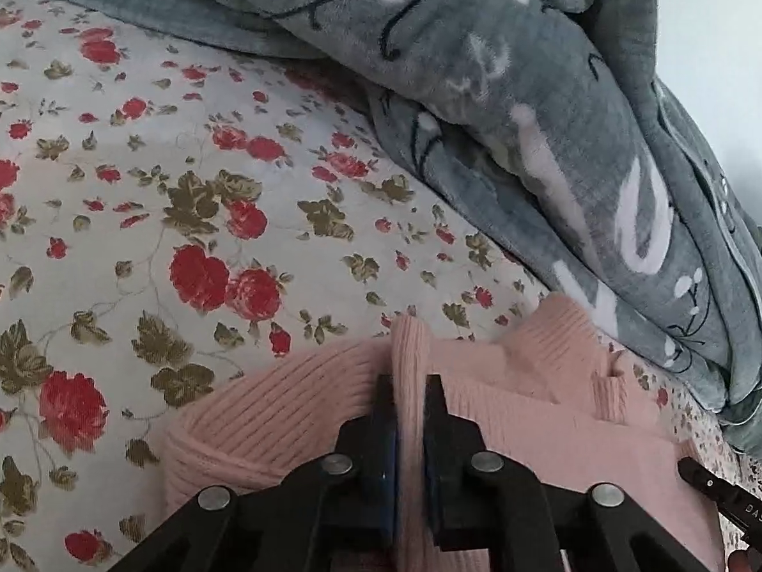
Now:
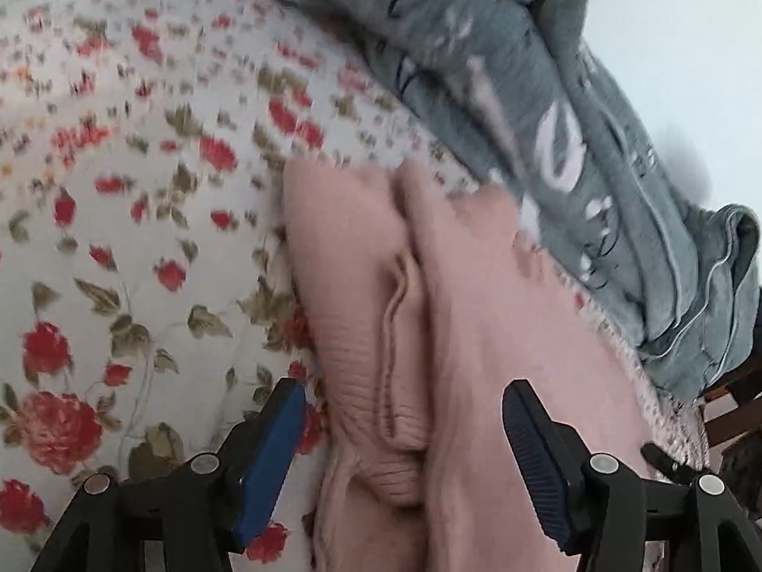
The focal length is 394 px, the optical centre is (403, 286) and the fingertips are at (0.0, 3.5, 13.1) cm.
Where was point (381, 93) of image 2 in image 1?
[390, 173]
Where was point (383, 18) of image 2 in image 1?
[376, 58]
